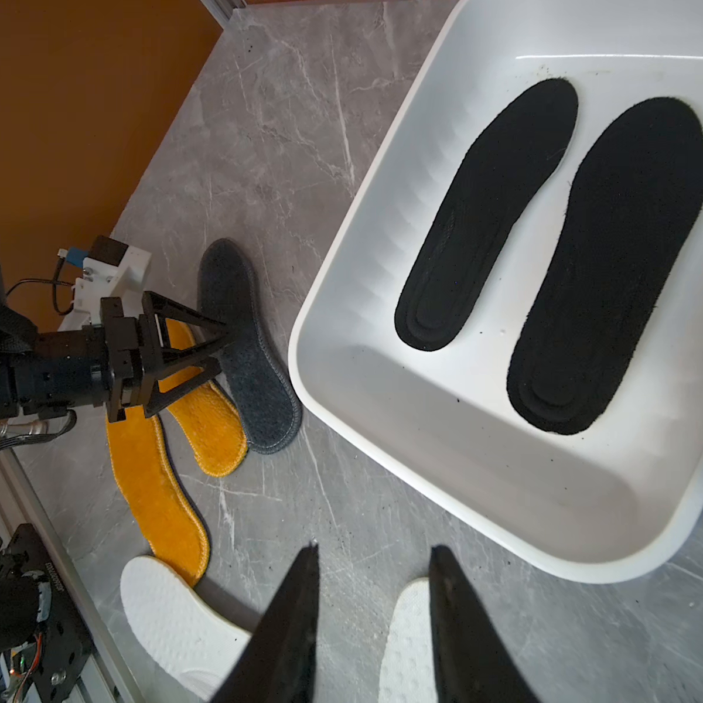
fingertips → the black insole seen at (x=516, y=152) - 321 mm
